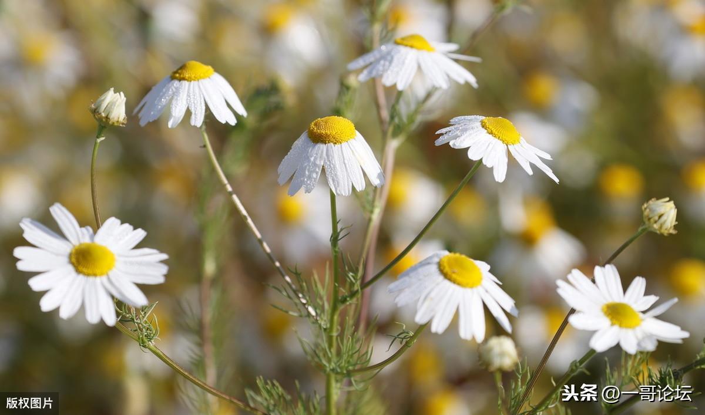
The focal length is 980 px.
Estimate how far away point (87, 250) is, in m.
0.152
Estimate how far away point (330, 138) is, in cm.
15.9
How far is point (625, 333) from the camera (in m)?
0.151
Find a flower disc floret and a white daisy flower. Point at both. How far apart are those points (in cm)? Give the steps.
Flower disc floret: pixel (331, 130), depth ≈ 16.0 cm
White daisy flower: pixel (87, 265), depth ≈ 15.1 cm
Difference in the image plane ≈ 4.3 cm
Depth difference = 16.0 - 15.1 = 0.9 cm
Distance = √(difference in the image plane² + depth difference²) = √(4.3² + 0.9²) = 4.4 cm
